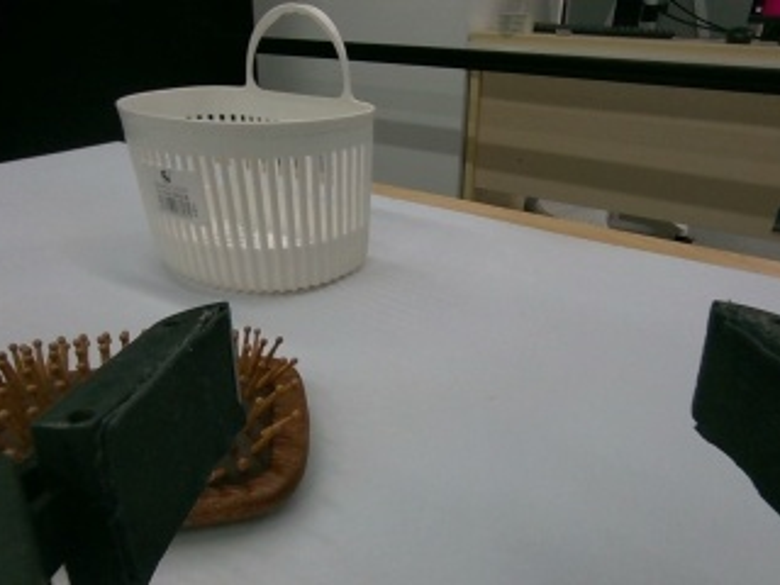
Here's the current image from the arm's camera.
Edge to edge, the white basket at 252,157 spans 146 mm.
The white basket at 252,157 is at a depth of 272 mm.
